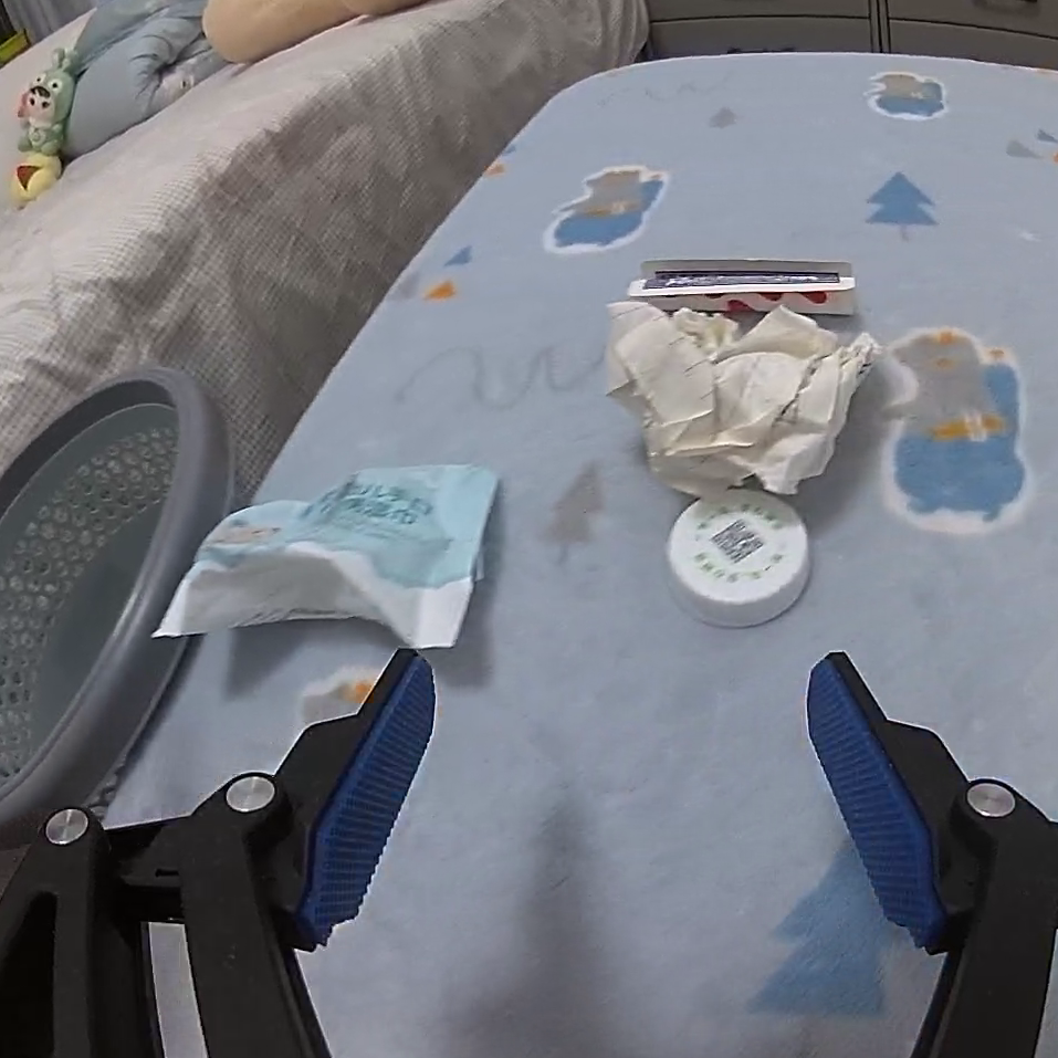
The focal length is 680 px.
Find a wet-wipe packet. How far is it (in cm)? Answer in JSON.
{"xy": [341, 562], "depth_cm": 17.4}
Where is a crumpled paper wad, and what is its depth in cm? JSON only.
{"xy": [739, 396], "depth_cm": 17.5}
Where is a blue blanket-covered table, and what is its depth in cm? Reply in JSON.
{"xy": [1009, 634], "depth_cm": 15.8}
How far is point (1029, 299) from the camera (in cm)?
23.1
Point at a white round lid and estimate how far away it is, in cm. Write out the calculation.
Location: (739, 562)
Edges: (667, 564), (809, 552)
Span in pixels = sqrt((809 - 667)**2 + (564 - 552)**2) = 143 px
Real span ~ 3.9 cm
Distance = focal length * real span / span in pixels = 680 * 3.9 / 143 = 18.5 cm
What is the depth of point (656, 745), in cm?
16.4
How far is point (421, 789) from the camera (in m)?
0.17
